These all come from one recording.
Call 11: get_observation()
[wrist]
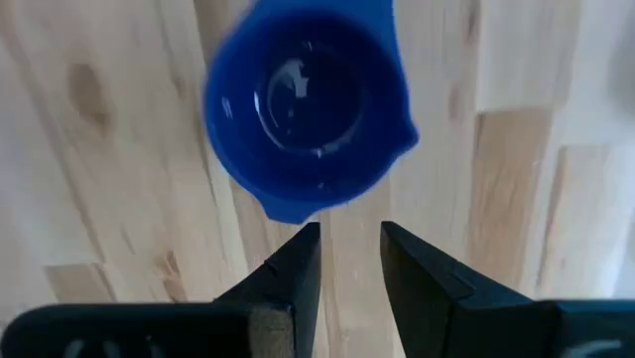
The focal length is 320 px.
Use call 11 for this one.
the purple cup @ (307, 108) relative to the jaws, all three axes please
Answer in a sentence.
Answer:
The three-part move needed to put the fingertips on the purple cup @ (307, 108) is 0.8 inches left, 1.3 inches up and 2.6 inches forward.
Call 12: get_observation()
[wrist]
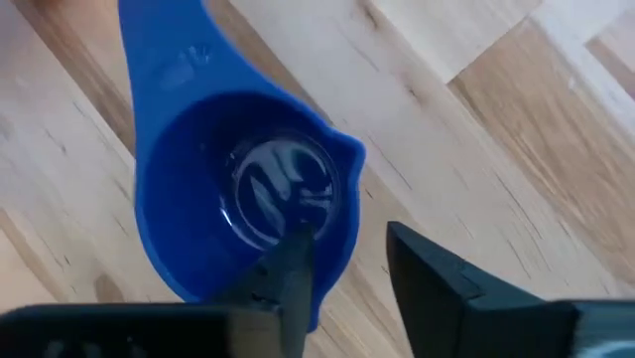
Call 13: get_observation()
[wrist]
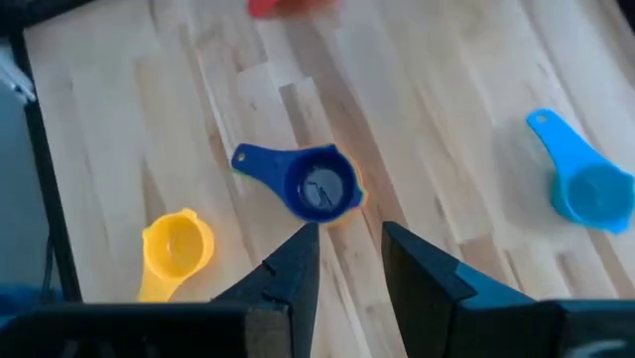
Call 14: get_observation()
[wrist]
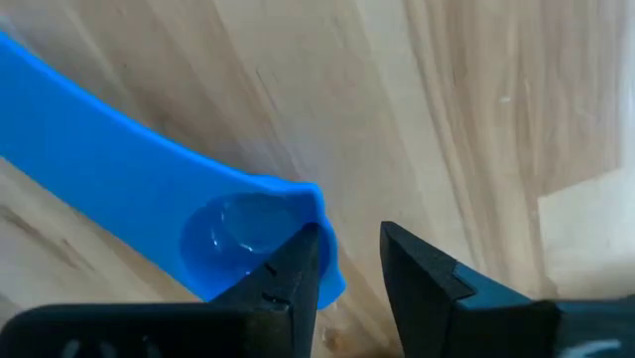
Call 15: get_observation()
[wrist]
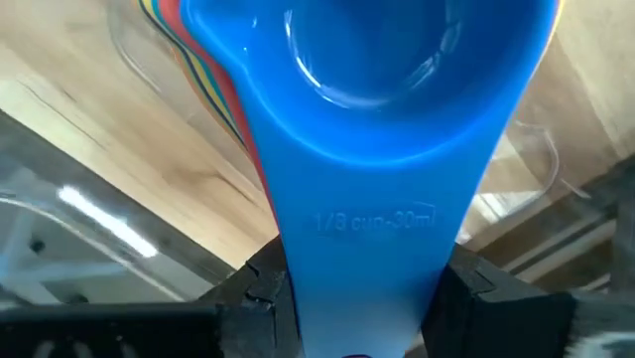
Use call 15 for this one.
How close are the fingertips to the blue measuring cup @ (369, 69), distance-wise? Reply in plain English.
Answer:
Distance from the fingertips to the blue measuring cup @ (369, 69): 2.4 inches.
